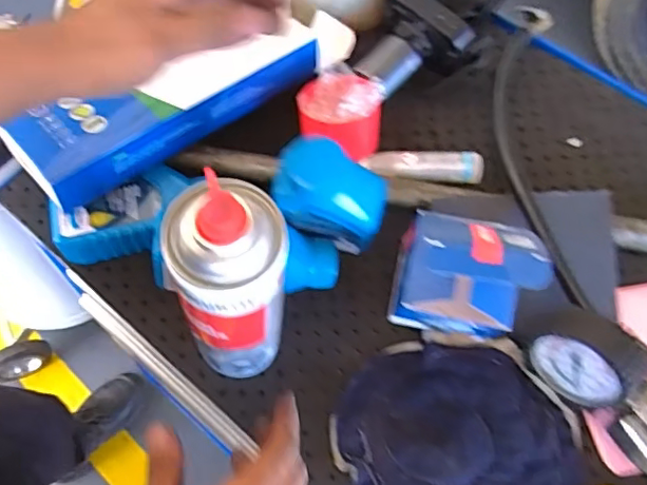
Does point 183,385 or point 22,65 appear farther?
point 183,385

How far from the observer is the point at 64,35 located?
1.061 feet

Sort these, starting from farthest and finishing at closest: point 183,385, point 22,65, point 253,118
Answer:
point 183,385 → point 253,118 → point 22,65

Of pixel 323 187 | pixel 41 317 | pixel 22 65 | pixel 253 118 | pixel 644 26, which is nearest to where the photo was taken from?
pixel 22 65

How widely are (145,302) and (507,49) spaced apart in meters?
0.404

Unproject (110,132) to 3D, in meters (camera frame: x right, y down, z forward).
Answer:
(-0.166, -0.086, 0.449)

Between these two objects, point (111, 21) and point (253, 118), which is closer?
point (111, 21)

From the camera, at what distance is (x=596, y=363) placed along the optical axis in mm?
444

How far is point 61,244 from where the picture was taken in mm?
454

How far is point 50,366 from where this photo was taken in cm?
130.8

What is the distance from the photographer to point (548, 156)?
0.570 meters

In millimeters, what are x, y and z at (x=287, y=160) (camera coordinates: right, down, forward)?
(-25, -53, 393)

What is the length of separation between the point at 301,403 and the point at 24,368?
3.337 feet

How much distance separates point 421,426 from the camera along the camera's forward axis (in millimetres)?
446

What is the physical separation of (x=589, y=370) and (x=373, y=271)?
0.557ft

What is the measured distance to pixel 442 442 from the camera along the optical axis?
43.8 cm

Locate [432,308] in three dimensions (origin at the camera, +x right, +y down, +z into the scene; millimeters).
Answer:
(71, 45, 418)

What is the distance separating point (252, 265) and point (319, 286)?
0.609ft

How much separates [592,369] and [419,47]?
0.989 ft

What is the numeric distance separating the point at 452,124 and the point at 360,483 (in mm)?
323

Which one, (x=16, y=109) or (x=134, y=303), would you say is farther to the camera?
(x=134, y=303)

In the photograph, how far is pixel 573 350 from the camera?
449mm

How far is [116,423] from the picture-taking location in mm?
1248
